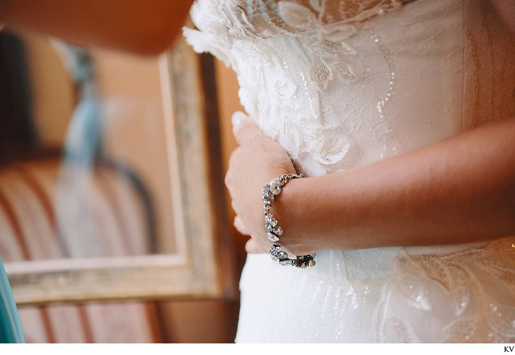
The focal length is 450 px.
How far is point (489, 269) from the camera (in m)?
0.338
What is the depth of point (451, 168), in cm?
29.8
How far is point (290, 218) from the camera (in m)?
0.336
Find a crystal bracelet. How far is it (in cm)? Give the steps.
Location: (277, 229)
Edges: (271, 181), (289, 264)
Apparent size = sqrt((289 - 271)^2 + (264 - 181)^2) = 85 px
Real size ≈ 6.5 cm
Distance from the camera = focal length * real size / apparent size = 450 * 6.5 / 85 = 34.4 cm
